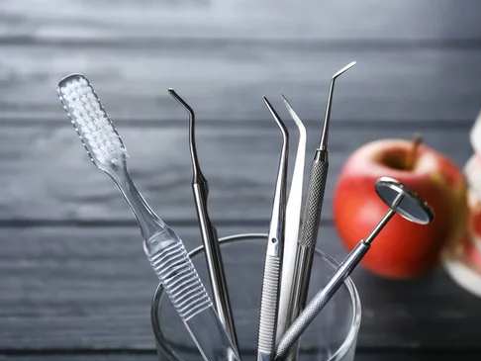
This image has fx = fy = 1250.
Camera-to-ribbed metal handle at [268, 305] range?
It's about 54.0 cm away.
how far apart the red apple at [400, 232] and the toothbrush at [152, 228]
I'd say 24.4 cm.
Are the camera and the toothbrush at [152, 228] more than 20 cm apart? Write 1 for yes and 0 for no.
1
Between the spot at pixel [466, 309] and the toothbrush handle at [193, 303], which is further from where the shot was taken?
The farther one is the spot at pixel [466, 309].
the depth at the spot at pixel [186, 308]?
About 53.7 cm from the camera.
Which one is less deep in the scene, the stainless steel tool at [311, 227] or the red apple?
The stainless steel tool is the nearer one.
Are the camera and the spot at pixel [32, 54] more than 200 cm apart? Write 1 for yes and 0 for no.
0
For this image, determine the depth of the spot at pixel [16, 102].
Looks like 92.3 cm.
